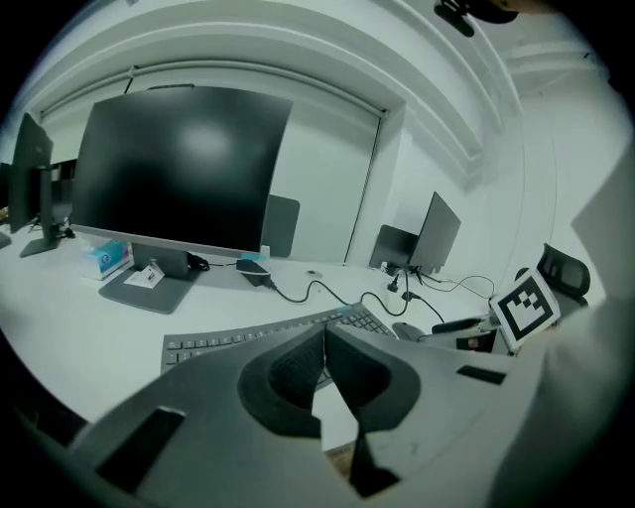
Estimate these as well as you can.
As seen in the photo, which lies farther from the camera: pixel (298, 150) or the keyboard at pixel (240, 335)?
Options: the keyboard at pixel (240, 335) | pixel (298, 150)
pixel (298, 150)
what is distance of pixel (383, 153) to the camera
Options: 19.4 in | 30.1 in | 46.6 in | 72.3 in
30.1 in
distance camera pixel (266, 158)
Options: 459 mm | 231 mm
231 mm
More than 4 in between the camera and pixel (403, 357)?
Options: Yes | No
No
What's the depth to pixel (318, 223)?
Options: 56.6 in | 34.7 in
34.7 in
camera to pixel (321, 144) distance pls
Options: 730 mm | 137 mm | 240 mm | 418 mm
730 mm
